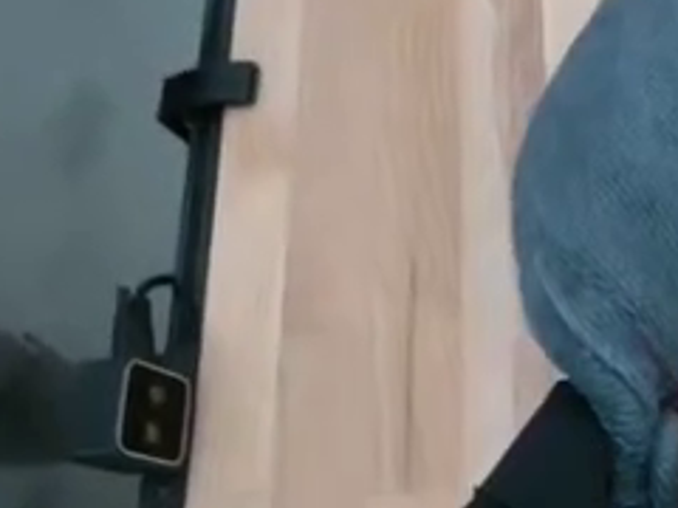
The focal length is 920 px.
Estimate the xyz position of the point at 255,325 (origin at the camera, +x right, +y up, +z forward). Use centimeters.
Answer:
(-3.9, -3.7, 48.1)

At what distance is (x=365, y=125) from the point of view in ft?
1.63

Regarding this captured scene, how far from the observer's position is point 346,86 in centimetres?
51.2

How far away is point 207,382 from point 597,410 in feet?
1.33

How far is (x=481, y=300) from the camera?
0.43 meters

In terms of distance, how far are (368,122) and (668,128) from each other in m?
0.41

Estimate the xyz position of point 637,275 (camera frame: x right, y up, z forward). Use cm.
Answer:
(3.2, -0.2, 9.4)

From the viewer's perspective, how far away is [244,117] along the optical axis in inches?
21.08

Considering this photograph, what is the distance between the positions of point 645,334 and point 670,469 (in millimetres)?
15

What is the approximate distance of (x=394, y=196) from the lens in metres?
0.47

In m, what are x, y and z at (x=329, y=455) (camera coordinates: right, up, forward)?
(-0.002, -0.095, 0.437)

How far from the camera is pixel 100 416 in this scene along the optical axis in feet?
1.44

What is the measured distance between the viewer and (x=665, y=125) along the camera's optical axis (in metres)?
0.10

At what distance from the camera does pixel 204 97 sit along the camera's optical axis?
21.26 inches

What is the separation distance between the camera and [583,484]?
0.239ft

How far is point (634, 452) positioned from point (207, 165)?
46.3cm
